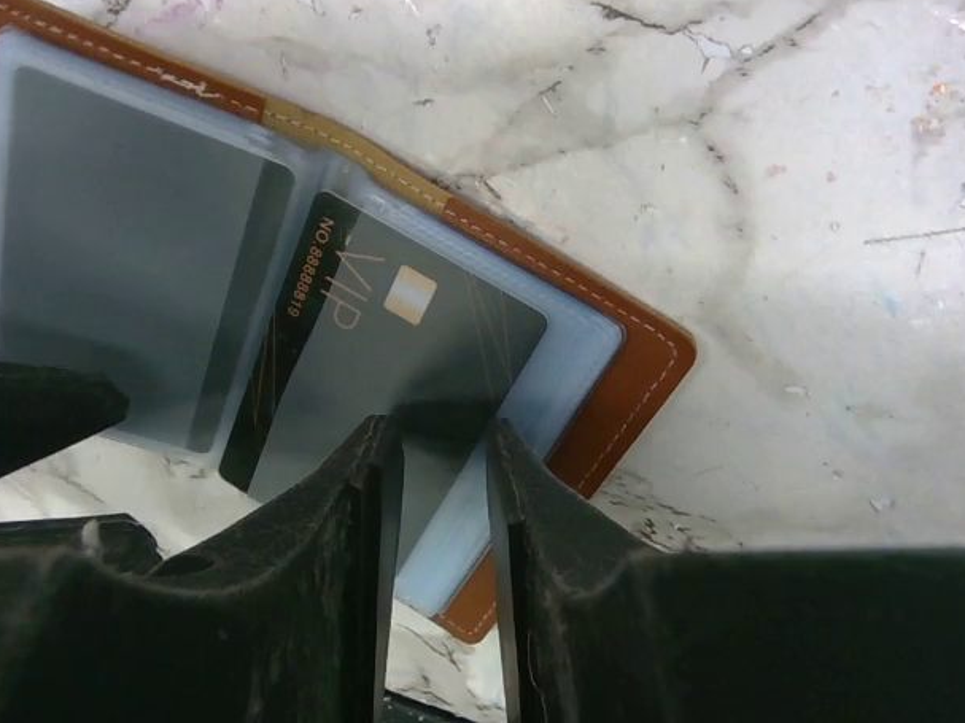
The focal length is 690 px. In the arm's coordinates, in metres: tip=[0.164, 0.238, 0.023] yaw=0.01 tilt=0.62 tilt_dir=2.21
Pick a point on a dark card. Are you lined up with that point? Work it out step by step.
Dark card: pixel (399, 337)
Going straight down, the gripper lands at: (444, 429)
Gap right in the picture ≈ -0.010 m
Gap up in the picture ≈ 0.021 m
Picture right, in the arm's axes = (cos(yaw), sin(yaw)) = (cos(0.01), sin(0.01)) = (1.000, 0.010)
Picture up, in the arm's axes = (-sin(yaw), cos(yaw)) = (-0.010, 1.000)
Move = gap right × picture right + gap up × picture up = -0.010 × (1.000, 0.010) + 0.021 × (-0.010, 1.000) = (-0.010, 0.021) m
Goal = tip + move = (0.164, 0.238) + (-0.010, 0.021) = (0.154, 0.259) m
Length of the move = √((-0.010)² + 0.021²) = 0.023 m
Lined up (within 0.02 m)? 0.023 ≥ 0.02, so no
